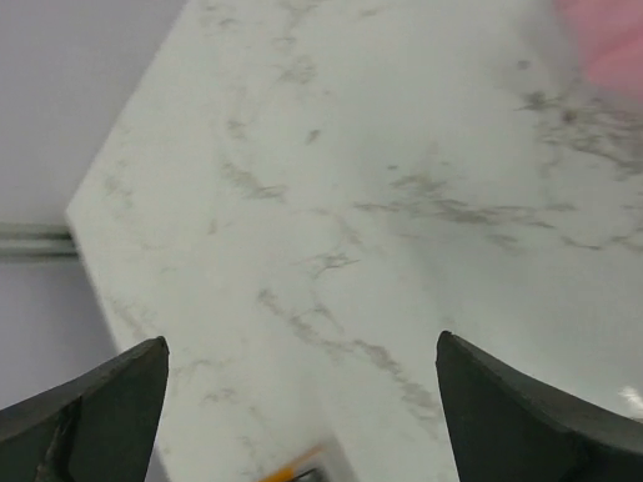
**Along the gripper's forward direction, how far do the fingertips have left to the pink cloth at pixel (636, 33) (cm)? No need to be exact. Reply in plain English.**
The along-axis distance from the fingertips to the pink cloth at pixel (636, 33) works out to 13 cm.

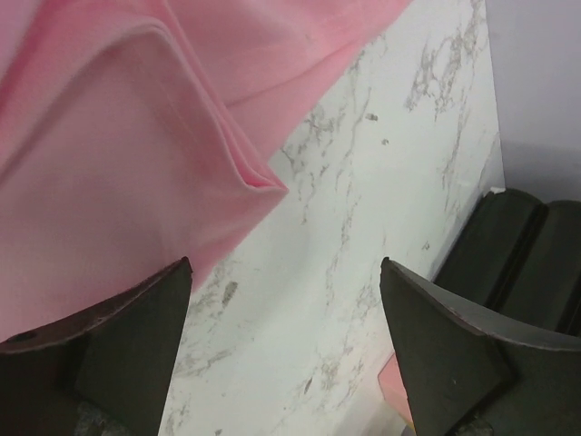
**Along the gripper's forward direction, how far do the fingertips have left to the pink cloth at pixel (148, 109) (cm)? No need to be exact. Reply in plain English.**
The along-axis distance from the fingertips to the pink cloth at pixel (148, 109) works out to 3 cm.

